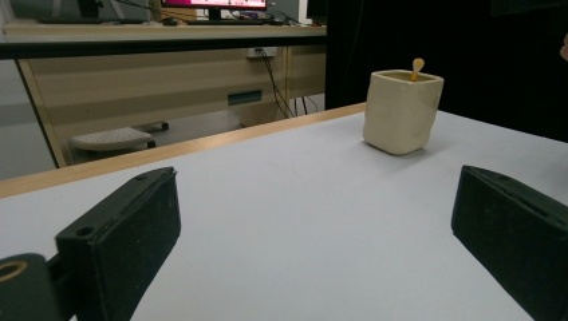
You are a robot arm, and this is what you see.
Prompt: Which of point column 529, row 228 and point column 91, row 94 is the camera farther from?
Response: Point column 91, row 94.

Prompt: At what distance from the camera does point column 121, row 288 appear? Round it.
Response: 6 centimeters.

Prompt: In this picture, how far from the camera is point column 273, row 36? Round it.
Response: 128 centimeters.

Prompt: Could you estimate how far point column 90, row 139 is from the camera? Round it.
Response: 170 centimeters.

